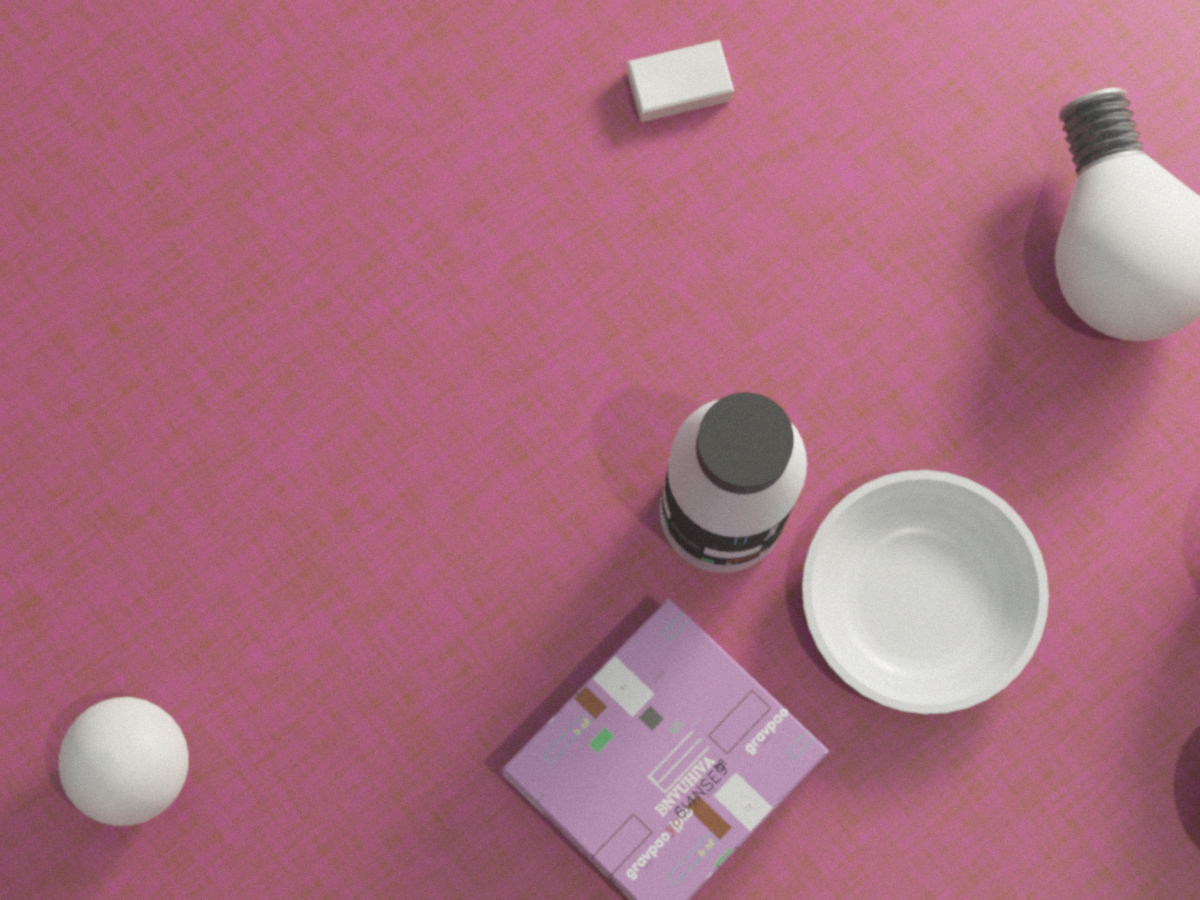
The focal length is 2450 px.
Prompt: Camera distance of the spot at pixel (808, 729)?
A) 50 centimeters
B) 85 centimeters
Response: B

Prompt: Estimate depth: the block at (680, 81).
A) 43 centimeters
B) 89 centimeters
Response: B

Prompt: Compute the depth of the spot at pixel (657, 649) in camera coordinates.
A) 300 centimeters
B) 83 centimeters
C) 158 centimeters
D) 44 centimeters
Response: B

